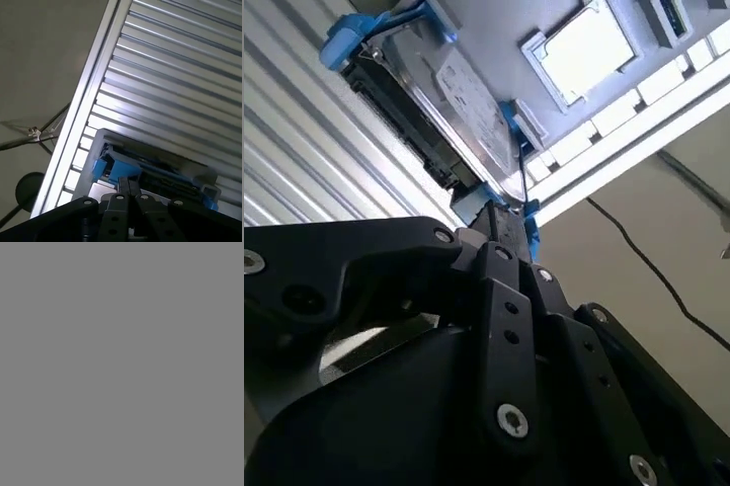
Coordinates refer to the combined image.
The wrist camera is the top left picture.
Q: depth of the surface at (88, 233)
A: 4.1 inches
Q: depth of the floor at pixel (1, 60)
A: 44.4 inches
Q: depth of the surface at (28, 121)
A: 44.0 inches
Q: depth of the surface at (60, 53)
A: 44.8 inches
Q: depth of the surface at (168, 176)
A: 8.3 inches
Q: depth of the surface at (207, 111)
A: 13.5 inches
